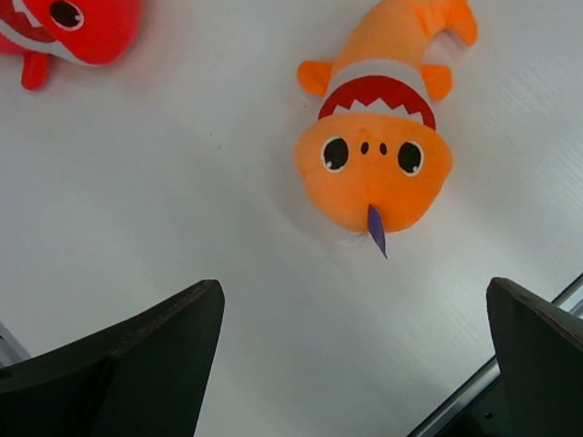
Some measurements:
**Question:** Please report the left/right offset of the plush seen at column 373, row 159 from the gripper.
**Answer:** From here, 1.4cm right.

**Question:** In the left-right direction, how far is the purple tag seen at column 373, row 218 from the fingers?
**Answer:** That's 1.4cm right.

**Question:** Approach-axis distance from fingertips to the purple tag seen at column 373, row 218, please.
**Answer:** Roughly 13.2cm.

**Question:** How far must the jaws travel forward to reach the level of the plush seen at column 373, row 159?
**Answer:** 15.8cm more.

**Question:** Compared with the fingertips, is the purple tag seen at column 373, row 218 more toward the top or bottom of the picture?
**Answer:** The purple tag seen at column 373, row 218 is closer to the top edge than the fingertips.

